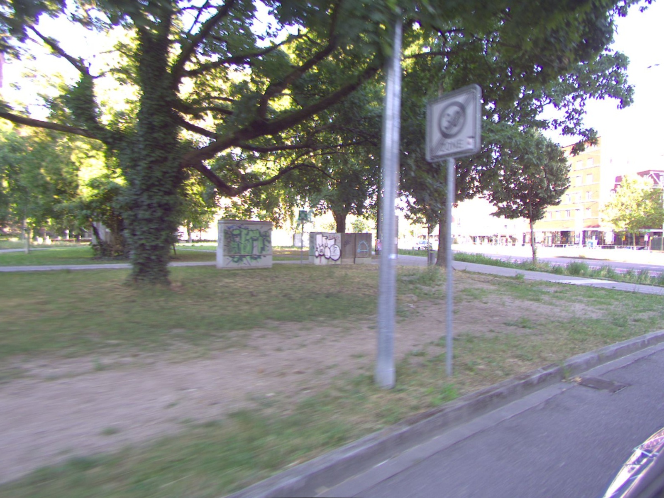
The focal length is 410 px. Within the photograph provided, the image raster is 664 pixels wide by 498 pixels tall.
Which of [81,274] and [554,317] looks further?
[81,274]

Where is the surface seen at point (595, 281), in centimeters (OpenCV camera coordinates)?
(957, 115, 1537)

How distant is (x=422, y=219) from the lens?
36605 mm

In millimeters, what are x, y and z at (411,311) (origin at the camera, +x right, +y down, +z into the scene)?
(1533, 1150, 8016)

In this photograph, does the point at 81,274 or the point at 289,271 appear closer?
the point at 81,274

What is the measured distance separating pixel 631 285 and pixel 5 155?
28.8 m

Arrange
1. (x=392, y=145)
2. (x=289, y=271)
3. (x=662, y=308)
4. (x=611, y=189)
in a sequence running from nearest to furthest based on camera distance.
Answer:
1. (x=392, y=145)
2. (x=662, y=308)
3. (x=289, y=271)
4. (x=611, y=189)

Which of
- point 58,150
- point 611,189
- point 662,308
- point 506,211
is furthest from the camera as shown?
point 611,189

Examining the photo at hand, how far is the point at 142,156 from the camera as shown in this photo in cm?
831

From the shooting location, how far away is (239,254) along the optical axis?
1431 centimetres

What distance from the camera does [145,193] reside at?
8.30 meters

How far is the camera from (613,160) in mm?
77183

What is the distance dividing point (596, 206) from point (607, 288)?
7726 centimetres

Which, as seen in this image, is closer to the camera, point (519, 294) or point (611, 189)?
point (519, 294)

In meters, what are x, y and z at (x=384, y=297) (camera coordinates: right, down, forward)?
(1.18, 1.06, 9.43)

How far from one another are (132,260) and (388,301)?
5391mm

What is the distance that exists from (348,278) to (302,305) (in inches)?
154

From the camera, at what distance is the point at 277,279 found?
10932 millimetres

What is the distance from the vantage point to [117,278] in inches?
335

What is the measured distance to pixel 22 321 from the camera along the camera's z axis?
558 centimetres

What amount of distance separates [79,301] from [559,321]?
27.6 ft

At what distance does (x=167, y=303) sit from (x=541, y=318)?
6.65m

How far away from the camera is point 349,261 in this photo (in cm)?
1865
